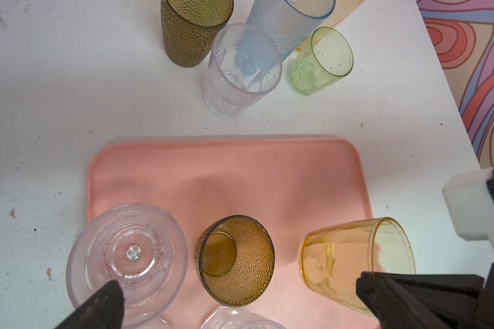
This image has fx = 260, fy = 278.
Is the pink tray at pixel x=294, y=183 situated farther than 16 centimeters from the tips of the gripper's fingers, straight-line? yes
Estimate from the photo: is the amber tumbler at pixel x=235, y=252 more than 10 centimeters from the gripper's fingertips in a straight line? yes
